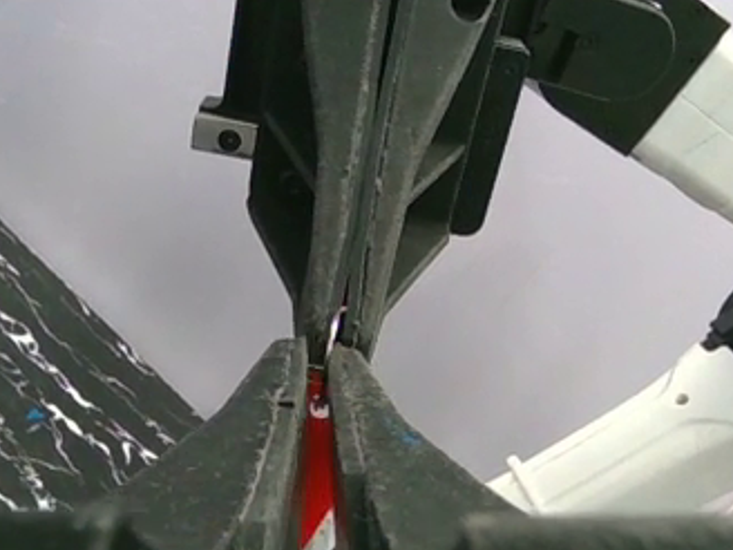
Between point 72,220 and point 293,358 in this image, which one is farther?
point 72,220

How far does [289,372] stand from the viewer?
4.97 inches

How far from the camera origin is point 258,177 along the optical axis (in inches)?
8.51

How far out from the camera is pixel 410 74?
0.560ft

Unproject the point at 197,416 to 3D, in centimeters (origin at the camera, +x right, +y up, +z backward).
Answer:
(-14.1, -11.8, -72.7)

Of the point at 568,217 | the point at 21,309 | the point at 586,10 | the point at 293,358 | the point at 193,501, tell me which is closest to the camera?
the point at 193,501

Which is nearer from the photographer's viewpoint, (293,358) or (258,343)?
(293,358)

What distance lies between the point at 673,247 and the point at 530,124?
153 millimetres

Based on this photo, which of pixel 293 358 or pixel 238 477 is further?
pixel 293 358

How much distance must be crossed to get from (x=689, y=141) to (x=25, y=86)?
56.4cm

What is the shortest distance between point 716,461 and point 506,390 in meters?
0.320

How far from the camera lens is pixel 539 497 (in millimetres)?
456

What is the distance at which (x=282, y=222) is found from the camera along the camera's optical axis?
0.206 metres

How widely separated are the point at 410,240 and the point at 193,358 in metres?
0.575

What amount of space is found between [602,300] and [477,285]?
10.3 cm

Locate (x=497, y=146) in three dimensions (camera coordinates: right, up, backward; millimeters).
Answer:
(32, 32, -219)

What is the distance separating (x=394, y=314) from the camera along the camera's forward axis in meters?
0.740

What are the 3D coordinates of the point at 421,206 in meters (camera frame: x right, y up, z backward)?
(0.013, 0.017, -0.214)

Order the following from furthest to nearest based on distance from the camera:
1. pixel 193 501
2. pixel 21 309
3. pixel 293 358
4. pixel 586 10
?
pixel 21 309
pixel 586 10
pixel 293 358
pixel 193 501

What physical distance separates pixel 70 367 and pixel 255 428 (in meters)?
0.564

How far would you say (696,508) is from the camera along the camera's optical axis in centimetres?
45.1

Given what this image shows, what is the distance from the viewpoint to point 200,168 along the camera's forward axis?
719mm

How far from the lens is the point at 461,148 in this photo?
206 mm
